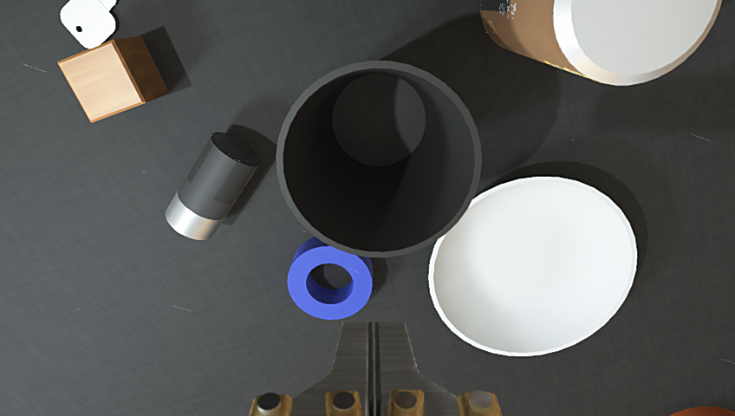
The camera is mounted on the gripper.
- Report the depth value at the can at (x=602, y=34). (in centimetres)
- about 15.7 cm
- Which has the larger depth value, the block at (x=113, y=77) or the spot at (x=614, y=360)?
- the spot at (x=614, y=360)
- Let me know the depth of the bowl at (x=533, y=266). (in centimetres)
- about 33.6 cm
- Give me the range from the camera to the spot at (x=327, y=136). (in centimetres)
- about 28.9 cm
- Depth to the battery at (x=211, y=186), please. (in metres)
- about 0.289 m
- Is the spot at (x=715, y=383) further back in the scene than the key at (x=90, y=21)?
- yes
